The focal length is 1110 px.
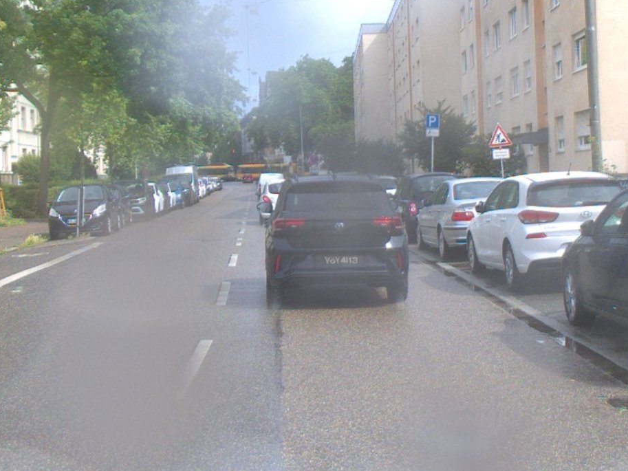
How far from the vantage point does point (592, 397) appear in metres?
7.80

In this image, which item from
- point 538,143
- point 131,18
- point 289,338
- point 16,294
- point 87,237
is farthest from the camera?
point 538,143

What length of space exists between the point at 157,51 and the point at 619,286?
36.7 meters

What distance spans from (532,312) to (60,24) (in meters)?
38.5

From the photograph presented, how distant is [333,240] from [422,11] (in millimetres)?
63758

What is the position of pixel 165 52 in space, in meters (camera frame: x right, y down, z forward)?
(-5.78, -6.81, 43.20)

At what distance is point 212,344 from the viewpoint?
10524 millimetres

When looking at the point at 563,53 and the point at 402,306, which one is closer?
the point at 402,306

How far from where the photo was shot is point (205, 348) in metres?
10.5

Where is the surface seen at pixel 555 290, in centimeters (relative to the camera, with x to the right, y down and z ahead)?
(314, 68, 1442)

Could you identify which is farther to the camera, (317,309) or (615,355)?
(317,309)

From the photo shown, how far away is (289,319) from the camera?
1255cm

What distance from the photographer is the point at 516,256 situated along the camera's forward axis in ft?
47.4

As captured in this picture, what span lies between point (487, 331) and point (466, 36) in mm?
61425

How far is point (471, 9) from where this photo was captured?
220 feet

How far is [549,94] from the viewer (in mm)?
45525

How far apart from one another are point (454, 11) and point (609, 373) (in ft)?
222

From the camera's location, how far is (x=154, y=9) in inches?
1749

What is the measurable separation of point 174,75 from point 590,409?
3856 cm

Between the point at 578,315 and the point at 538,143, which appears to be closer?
the point at 578,315

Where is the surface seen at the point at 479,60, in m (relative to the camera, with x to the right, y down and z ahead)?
(9.98, -10.04, 66.39)

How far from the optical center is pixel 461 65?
242ft

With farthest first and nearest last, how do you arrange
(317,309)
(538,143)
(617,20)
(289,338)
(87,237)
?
(538,143) → (617,20) → (87,237) → (317,309) → (289,338)
